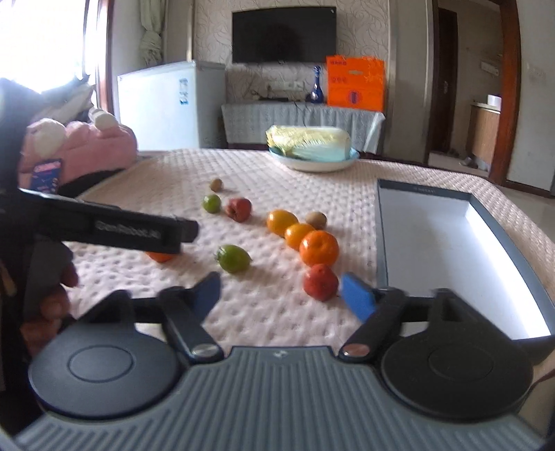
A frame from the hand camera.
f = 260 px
What width must the gripper clear to close on the small red fruit? In mm, please. Digits only. 30
